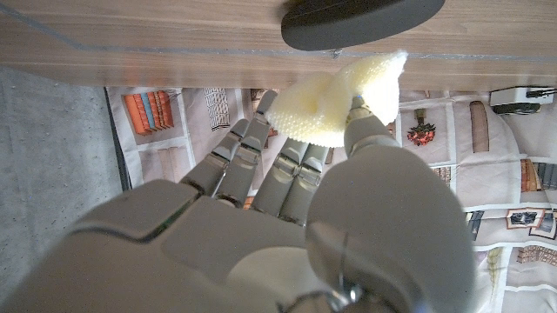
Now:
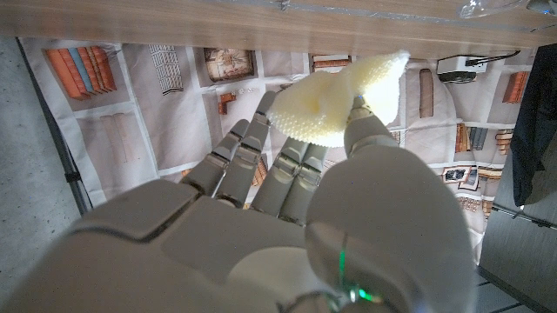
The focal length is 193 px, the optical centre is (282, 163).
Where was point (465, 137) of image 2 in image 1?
[532, 175]
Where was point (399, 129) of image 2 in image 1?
[448, 164]
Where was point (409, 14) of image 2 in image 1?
[466, 54]
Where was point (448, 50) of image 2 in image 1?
[503, 82]
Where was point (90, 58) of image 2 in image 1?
[156, 101]
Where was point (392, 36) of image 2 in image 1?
[441, 73]
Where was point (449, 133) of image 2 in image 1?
[512, 170]
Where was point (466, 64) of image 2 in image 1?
[528, 96]
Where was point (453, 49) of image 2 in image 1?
[509, 80]
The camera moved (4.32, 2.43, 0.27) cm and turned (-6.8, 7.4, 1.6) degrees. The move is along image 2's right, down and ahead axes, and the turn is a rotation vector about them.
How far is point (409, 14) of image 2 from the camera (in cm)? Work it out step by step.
Match in image 1: (466, 54)
Lens distortion: small, but non-square pixels can throw off triangulation
Depth ≈ 36.6 cm
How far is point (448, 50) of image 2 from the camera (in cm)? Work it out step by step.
Match in image 1: (503, 82)
Lens distortion: small, but non-square pixels can throw off triangulation
Depth ≈ 60.4 cm
